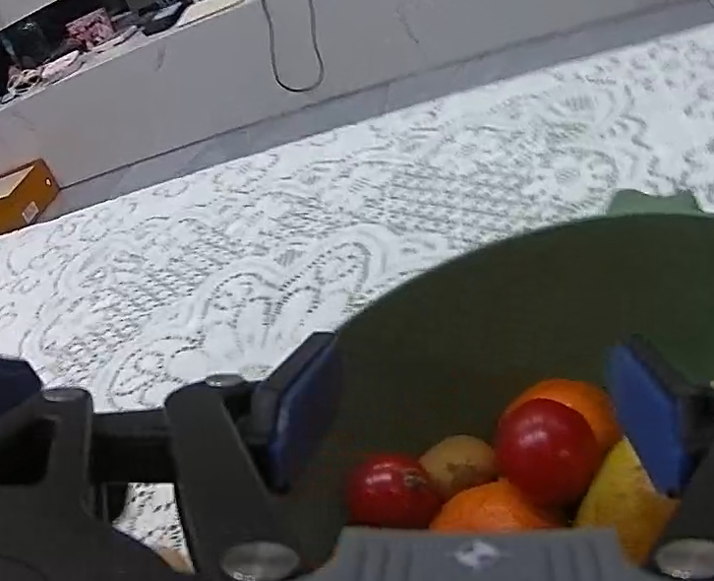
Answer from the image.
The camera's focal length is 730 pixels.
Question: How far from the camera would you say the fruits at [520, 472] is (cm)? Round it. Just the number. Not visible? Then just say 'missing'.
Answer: 20

